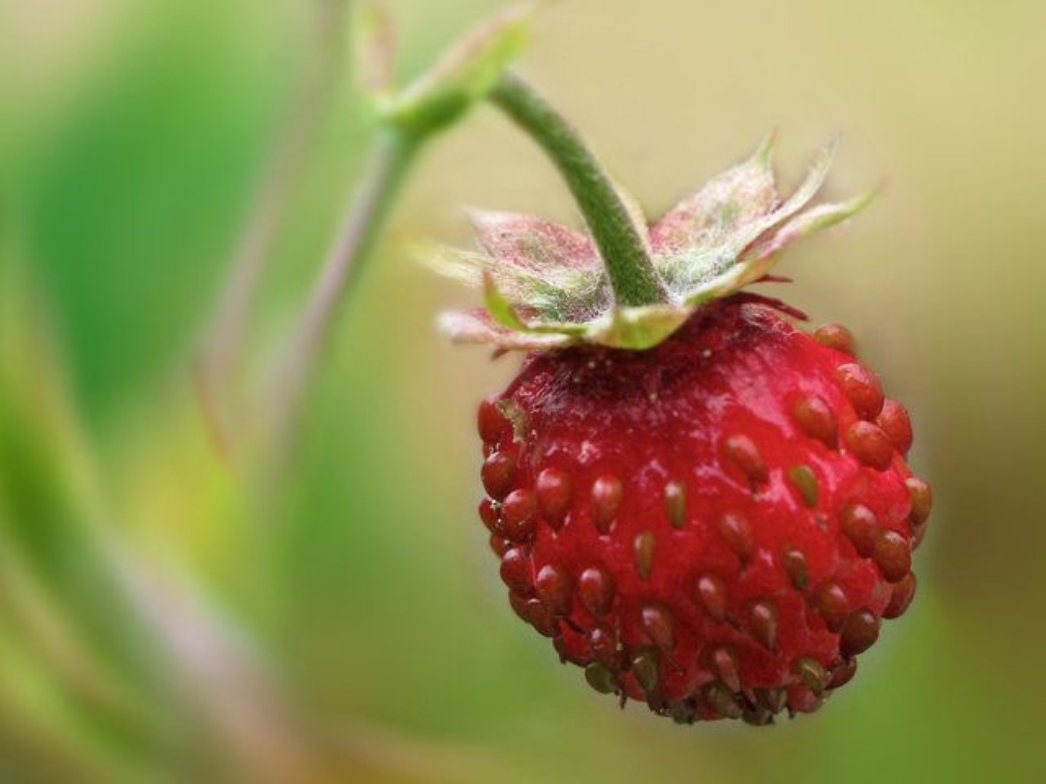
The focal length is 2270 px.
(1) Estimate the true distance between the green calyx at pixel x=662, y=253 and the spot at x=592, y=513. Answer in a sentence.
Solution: It comes to 0.8 centimeters.
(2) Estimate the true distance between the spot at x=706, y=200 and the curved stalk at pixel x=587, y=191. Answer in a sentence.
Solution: It comes to 0.5 centimeters.
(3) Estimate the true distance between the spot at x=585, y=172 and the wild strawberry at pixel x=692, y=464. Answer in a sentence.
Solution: It comes to 0.8 centimeters.
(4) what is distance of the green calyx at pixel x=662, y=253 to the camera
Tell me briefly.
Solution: 6.1 centimeters, roughly.
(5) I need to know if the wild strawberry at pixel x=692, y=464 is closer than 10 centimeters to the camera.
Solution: yes
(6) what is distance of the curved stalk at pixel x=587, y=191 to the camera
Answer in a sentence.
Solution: It's about 5.8 centimeters away.
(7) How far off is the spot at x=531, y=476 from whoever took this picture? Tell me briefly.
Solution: 6.0 centimeters or so.
